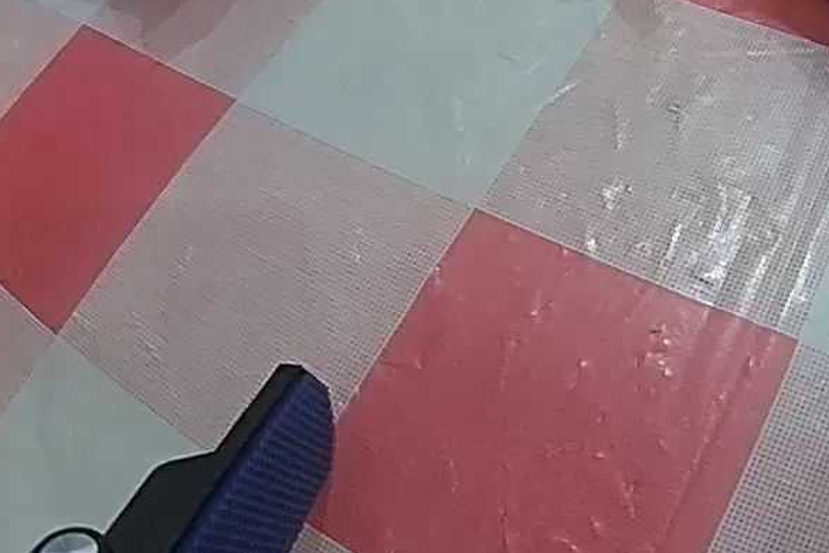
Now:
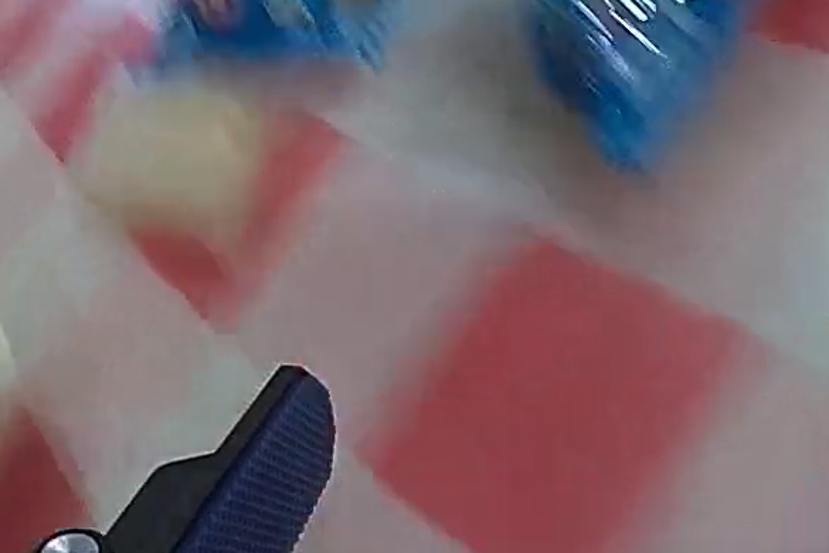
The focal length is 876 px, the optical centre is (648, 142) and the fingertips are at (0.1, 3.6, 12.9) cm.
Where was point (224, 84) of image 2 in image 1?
out of view
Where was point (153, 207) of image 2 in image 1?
out of view
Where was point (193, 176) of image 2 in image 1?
out of view
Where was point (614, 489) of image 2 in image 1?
[95, 215]
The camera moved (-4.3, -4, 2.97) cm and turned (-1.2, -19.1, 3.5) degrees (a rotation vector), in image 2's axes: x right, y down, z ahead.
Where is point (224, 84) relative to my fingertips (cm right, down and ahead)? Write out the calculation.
Same point in image 1: out of view, so can't triangulate
Depth by eye: about 20.2 cm
Right of the camera: about -10.7 cm
Down from the camera: about -1.5 cm
From the fingertips = (right, down, depth) - fingertips = (-10.7, -1.5, 20.2) - (0.1, 3.6, 12.9) = (-10.8, -5.1, 7.3) cm
If I closed now, would that point be between the fingertips? no
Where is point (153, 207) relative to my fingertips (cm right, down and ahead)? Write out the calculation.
Same point in image 1: out of view, so can't triangulate
Depth by eye: about 19.2 cm
Right of the camera: about -12.3 cm
Down from the camera: about 1.6 cm
From the fingertips = (right, down, depth) - fingertips = (-12.3, 1.6, 19.2) - (0.1, 3.6, 12.9) = (-12.4, -2.0, 6.3) cm
If I closed now, would that point be between the fingertips? no
